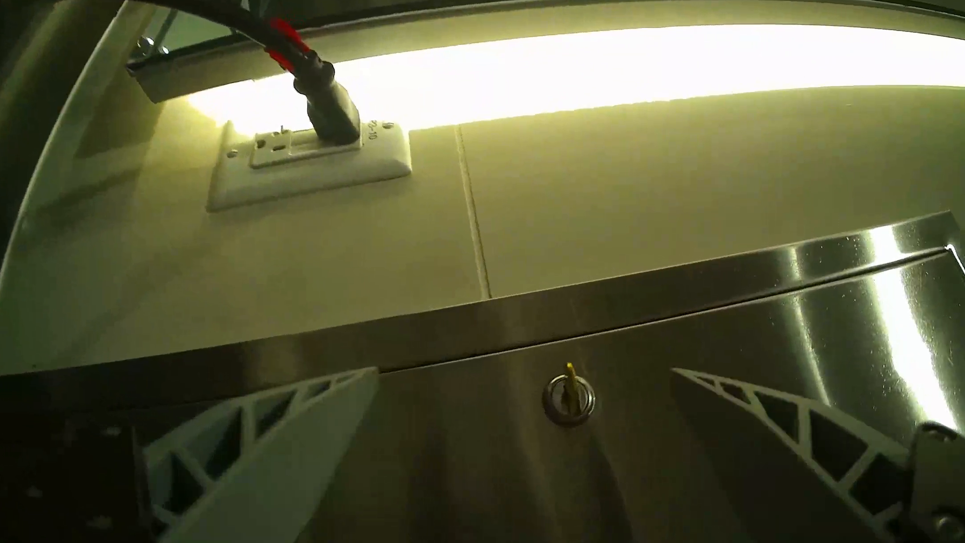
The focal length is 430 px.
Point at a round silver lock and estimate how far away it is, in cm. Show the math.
Position in the image: (567, 398)
Endpoints: (550, 380), (586, 419)
Size in pixels = sqrt((586 - 550)^2 + (419 - 380)^2) = 53 px
Actual size ≈ 2.2 cm
Depth = focal length * actual size / size in pixels = 430 * 2.2 / 53 = 17.8 cm
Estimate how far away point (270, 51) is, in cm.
18.8
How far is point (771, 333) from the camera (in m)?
0.199
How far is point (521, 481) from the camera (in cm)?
16.8
